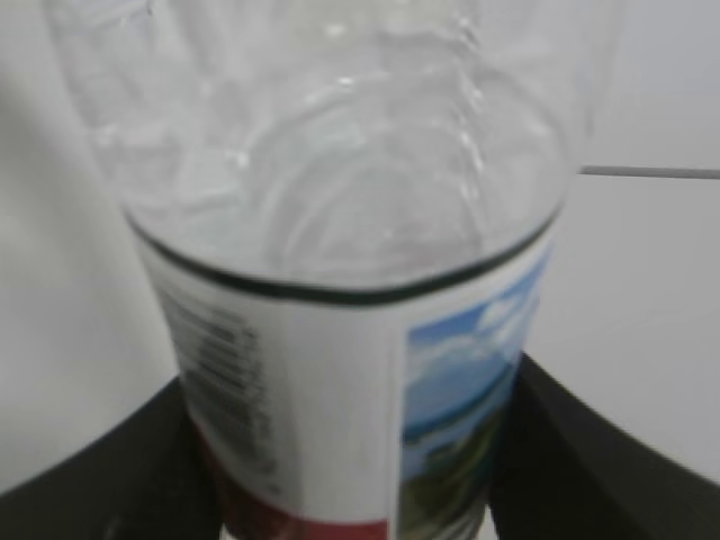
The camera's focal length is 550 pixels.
Guess how far pixel (647, 246) is from the lens.
About 30.3 cm.
So how far away from us is pixel (8, 366) in this picture?
About 19.9 cm.
What is the depth value of pixel (29, 165)?
About 20.3 cm.
Compare pixel (9, 100) with pixel (68, 477): which one is closer to the camera?
Pixel (68, 477).
what is distance of pixel (690, 396) to the camera
About 26.9 cm.
Camera distance of pixel (7, 366)?
About 19.8 cm.
Could you tell me how far apart pixel (29, 165) and pixel (647, 246) really are?
About 29.6 cm.
Report the point-to-point distance between pixel (68, 477) and pixel (7, 366).
About 15.9 cm.
